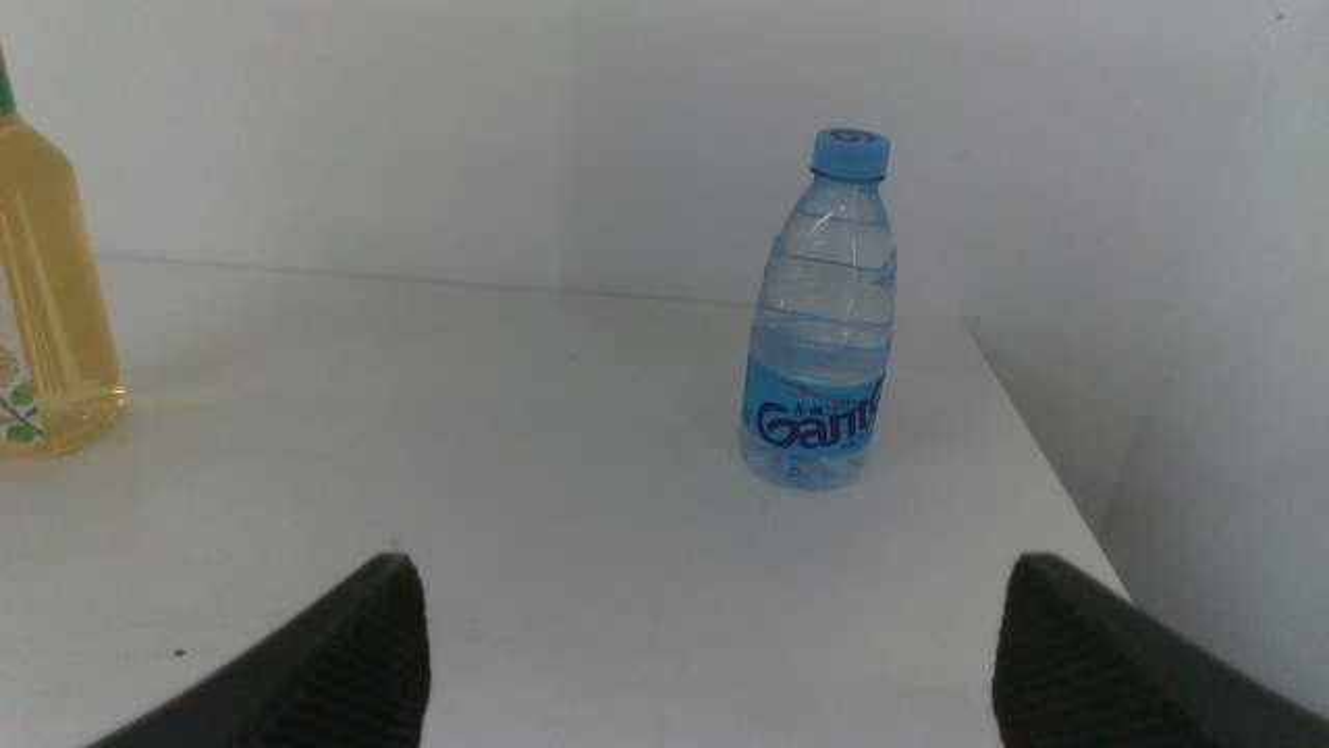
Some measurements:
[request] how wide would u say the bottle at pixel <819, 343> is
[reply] 59 millimeters
